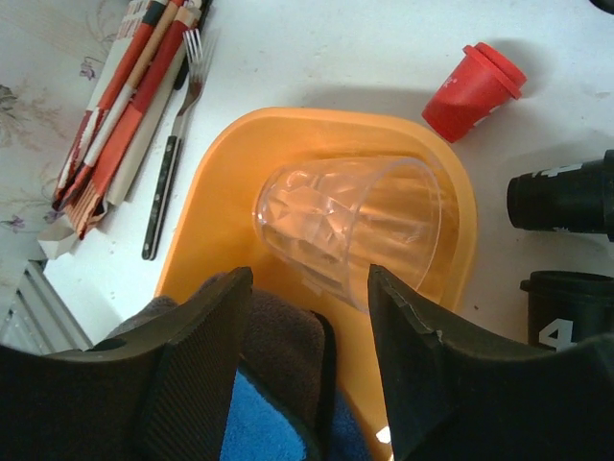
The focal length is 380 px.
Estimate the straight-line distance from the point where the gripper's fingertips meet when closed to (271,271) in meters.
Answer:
0.111

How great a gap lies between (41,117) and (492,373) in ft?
1.824

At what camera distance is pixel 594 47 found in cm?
17.6

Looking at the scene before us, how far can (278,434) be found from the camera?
0.174m

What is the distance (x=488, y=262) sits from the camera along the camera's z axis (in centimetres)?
18.5

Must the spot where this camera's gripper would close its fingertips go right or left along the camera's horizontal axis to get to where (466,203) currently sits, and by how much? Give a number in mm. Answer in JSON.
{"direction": "right", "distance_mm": 61}

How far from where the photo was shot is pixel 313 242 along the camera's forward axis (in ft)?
0.575

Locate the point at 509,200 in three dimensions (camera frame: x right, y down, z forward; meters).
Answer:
(0.088, -0.014, 0.165)

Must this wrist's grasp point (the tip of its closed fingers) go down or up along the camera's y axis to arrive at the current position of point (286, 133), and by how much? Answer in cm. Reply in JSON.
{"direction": "up", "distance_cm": 7.4}

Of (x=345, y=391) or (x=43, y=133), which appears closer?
(x=345, y=391)

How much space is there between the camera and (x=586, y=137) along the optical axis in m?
0.171

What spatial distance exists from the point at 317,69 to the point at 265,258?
142 millimetres

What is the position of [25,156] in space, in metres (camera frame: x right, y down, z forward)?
(-0.346, -0.093, 0.454)

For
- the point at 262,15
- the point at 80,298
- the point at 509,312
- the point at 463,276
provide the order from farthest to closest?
the point at 80,298 > the point at 262,15 > the point at 509,312 > the point at 463,276

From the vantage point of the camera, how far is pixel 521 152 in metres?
0.186

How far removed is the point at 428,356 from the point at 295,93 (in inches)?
9.69

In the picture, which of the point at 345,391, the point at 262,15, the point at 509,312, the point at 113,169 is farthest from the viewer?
the point at 113,169

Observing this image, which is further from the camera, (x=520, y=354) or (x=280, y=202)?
(x=280, y=202)

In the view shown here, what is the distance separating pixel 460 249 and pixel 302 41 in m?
0.227

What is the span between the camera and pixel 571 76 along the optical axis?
0.180 metres

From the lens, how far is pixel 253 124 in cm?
21.0

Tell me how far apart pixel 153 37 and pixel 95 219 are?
19.3cm

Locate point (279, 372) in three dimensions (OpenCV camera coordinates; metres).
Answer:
(-0.016, 0.072, 0.195)

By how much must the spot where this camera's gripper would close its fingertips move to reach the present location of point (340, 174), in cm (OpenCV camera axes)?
(2.0, -4.5, 2.8)

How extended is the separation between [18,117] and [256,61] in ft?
1.048

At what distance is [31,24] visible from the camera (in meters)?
0.415

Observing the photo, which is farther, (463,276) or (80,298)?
(80,298)
